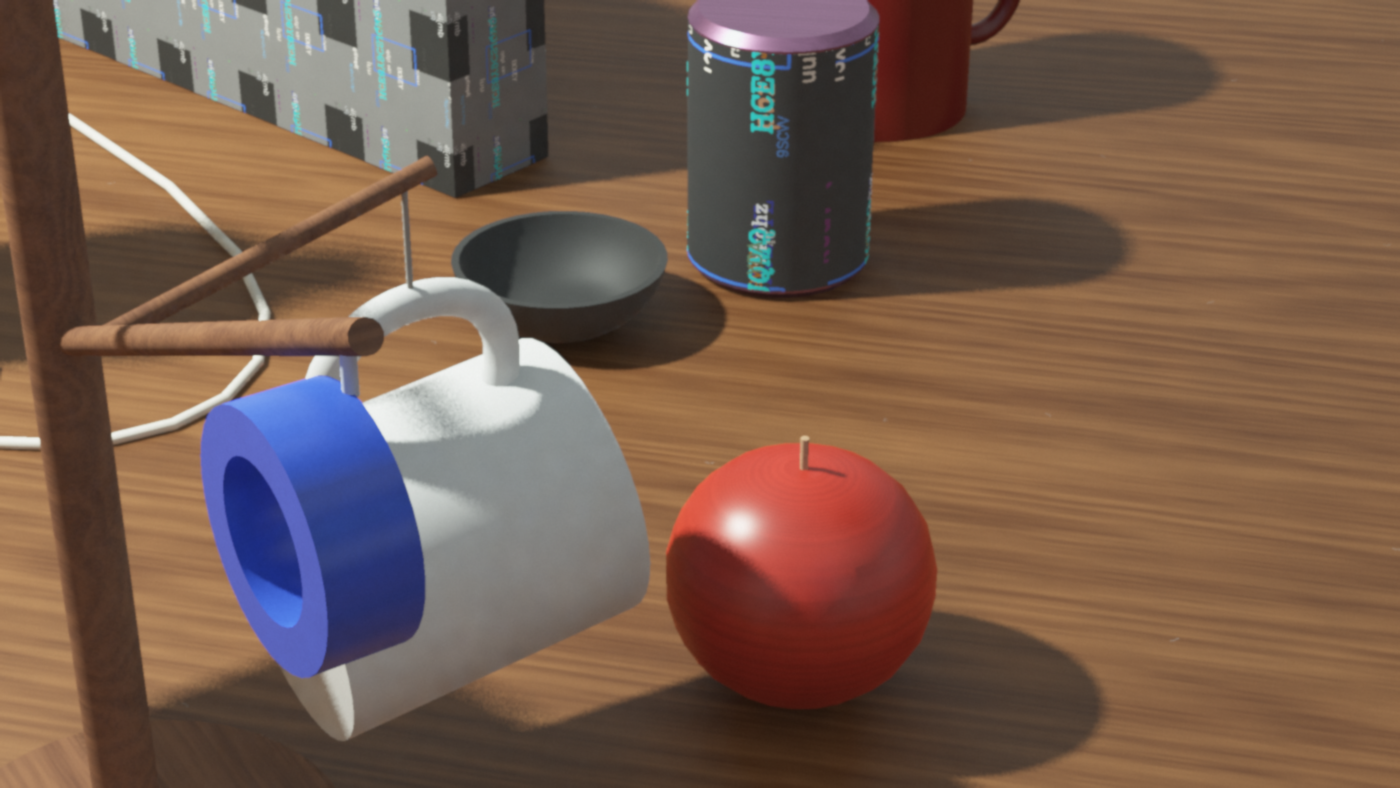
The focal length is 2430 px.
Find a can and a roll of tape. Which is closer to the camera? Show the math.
Can: at (780, 143), depth ≈ 92.7 cm
Roll of tape: at (327, 521), depth ≈ 41.0 cm
Comparison: 41.0 < 92.7
Closer: roll of tape
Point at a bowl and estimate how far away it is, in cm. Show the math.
Location: (564, 271)
Edge pixels: (455, 277), (662, 277)
Size in pixels = 662 - 455 = 207 px
Real size ≈ 7.8 cm
Depth = focal length * real size / size in pixels = 2430 * 7.8 / 207 = 91.6 cm
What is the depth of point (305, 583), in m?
0.418
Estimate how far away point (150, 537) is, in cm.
81.2
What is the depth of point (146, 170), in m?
1.058
